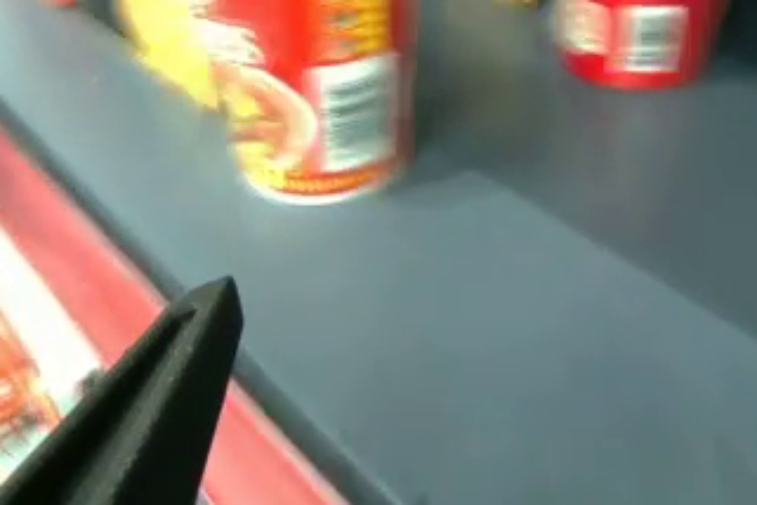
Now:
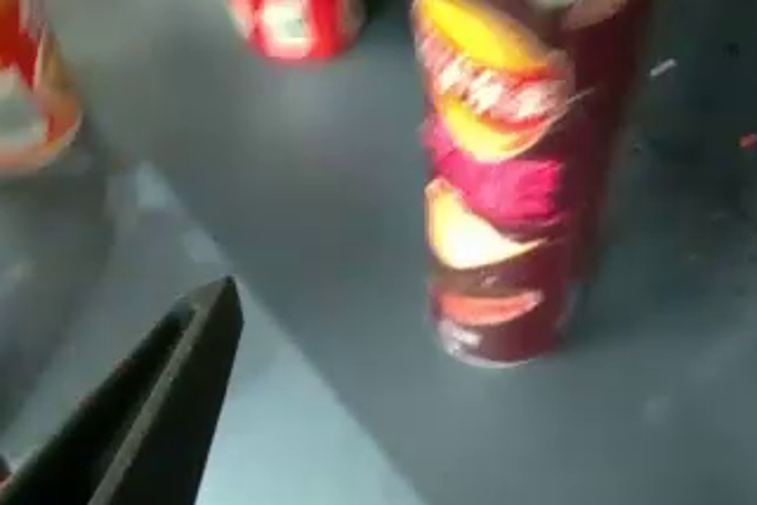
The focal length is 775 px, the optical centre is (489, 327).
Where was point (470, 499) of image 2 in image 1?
out of view
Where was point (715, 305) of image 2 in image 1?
out of view
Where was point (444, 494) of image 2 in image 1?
out of view
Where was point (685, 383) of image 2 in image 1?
out of view
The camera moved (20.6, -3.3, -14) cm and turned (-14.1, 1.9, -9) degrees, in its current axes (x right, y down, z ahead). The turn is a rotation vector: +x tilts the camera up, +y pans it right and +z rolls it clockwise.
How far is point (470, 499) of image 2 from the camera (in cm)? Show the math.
In image 1: out of view, so can't triangulate
Depth ~ 32.1 cm
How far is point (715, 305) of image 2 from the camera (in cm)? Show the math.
In image 1: out of view, so can't triangulate
Depth ~ 36.8 cm
